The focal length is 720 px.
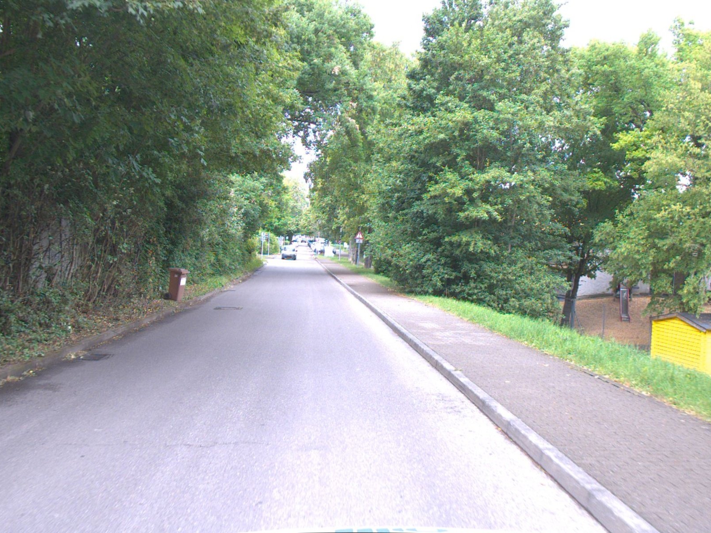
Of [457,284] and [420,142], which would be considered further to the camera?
[457,284]

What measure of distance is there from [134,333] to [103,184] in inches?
110

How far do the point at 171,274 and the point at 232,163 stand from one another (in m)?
4.89

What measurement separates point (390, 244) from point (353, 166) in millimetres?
18759

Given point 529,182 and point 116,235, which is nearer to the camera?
point 116,235

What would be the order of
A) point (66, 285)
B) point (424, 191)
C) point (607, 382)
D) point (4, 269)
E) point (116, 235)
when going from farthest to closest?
point (424, 191) > point (116, 235) > point (66, 285) > point (4, 269) > point (607, 382)

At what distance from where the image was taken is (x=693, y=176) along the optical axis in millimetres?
26344

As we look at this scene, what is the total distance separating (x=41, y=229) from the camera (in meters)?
11.9

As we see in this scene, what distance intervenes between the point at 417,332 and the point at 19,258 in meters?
7.53

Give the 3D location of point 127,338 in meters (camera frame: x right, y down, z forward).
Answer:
(-4.22, 1.27, 13.29)

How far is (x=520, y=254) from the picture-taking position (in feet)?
88.9

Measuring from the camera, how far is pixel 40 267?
1147cm

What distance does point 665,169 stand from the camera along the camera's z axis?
89.4 feet

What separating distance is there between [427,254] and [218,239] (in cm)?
817

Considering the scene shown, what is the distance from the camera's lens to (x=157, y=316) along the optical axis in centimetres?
1666

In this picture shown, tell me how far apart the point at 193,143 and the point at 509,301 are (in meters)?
15.8

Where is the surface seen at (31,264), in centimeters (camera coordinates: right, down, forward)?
(-531, -2, 1175)

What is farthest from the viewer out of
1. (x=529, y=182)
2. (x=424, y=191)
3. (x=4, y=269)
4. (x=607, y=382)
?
(x=424, y=191)

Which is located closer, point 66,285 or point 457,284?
point 66,285

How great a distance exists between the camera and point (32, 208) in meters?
10.8

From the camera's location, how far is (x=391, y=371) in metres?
10.1

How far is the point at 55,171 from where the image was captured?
1304cm

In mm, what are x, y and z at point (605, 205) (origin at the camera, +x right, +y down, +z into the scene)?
(12537, -2925, 36064)
